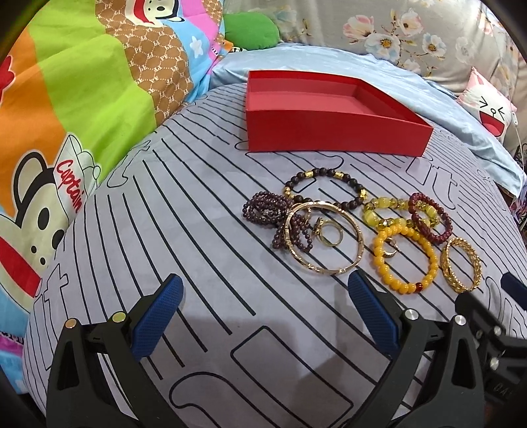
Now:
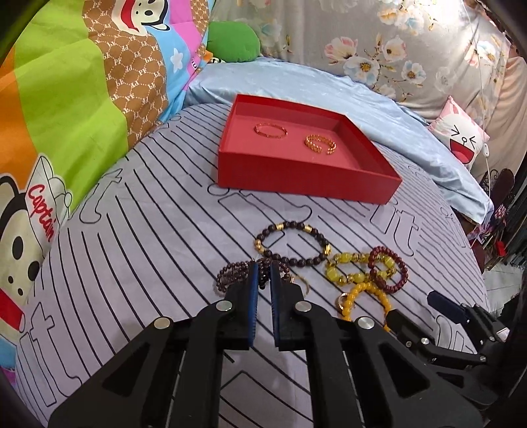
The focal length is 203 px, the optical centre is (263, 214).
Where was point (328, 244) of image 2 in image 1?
[363, 189]
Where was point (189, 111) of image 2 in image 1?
[215, 91]
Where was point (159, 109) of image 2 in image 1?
[185, 90]
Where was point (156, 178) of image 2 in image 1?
[183, 143]
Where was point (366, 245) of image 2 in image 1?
[404, 193]
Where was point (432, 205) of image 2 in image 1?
[468, 167]
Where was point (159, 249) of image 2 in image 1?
[183, 198]
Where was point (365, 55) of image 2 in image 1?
[383, 31]
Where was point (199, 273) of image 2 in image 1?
[225, 219]
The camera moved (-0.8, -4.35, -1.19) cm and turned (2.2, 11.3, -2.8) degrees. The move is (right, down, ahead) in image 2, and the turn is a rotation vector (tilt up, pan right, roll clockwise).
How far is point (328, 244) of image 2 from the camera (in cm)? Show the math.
Same point in image 1: (363, 189)
Lens distortion: too large to triangulate
Depth ≈ 19.8 cm
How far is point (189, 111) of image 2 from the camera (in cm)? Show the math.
Same point in image 1: (215, 91)
Lens distortion: too large to triangulate
Depth ≈ 37.8 cm
